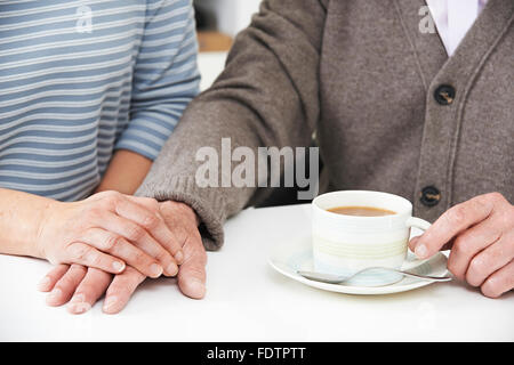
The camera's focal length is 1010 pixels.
**Question:** How wide is the cup of tea where the fingers would close on it, in millimetres?
**Answer:** 79

**Question:** Give the true size of the spoon on saucer at pixel column 346, row 278 along its longest axis. Measure in millimetres.
**Answer:** 129

**Question:** How long is it, the white saucer at pixel column 303, row 260, in millimetres?
**Answer:** 161

**Question:** What's the camera's distance to the cup of tea, in millimetres?
**Answer:** 841

